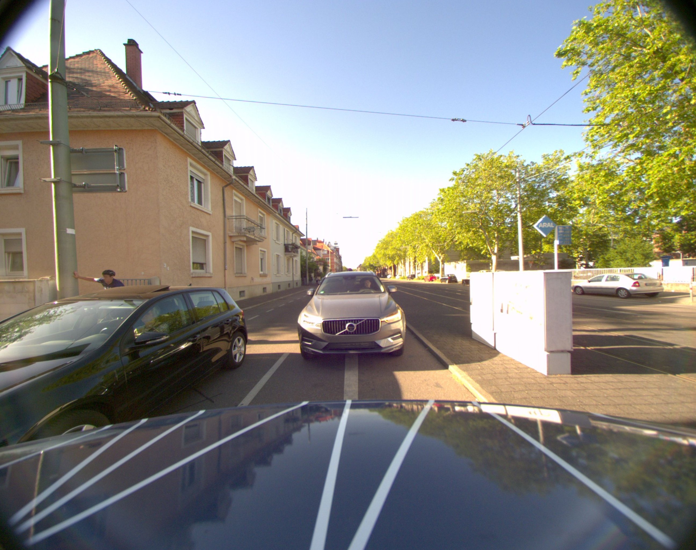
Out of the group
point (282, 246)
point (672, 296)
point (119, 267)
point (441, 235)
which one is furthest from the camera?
point (441, 235)

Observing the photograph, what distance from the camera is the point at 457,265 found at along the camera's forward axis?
47.2 m

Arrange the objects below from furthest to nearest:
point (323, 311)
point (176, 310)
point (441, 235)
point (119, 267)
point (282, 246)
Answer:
1. point (441, 235)
2. point (282, 246)
3. point (119, 267)
4. point (323, 311)
5. point (176, 310)

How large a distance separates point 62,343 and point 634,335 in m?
10.5

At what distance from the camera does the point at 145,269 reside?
9223 mm

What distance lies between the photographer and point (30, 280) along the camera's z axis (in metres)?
9.28

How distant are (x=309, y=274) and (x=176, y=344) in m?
37.5

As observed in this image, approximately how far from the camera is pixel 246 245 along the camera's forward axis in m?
16.8

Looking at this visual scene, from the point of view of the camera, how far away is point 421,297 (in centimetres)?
1551

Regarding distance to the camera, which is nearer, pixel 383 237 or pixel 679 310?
pixel 679 310

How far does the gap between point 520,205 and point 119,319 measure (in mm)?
30448

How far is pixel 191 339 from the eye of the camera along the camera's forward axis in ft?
10.4

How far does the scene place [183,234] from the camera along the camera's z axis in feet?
34.8

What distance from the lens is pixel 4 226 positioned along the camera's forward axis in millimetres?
9221

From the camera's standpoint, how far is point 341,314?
13.7ft

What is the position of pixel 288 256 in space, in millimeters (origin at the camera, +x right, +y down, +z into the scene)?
(-6811, -2317, 27213)

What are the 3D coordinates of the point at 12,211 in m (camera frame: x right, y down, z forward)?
(-12.70, -2.48, 9.20)

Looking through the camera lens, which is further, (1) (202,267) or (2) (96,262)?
(1) (202,267)

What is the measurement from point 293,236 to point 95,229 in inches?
839

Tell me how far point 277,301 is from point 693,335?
16992 millimetres

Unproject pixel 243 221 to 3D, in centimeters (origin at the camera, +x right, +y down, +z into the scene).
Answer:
(-722, -384, 1662)

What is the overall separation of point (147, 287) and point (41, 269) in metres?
4.35

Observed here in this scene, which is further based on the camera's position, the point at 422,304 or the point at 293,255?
the point at 293,255
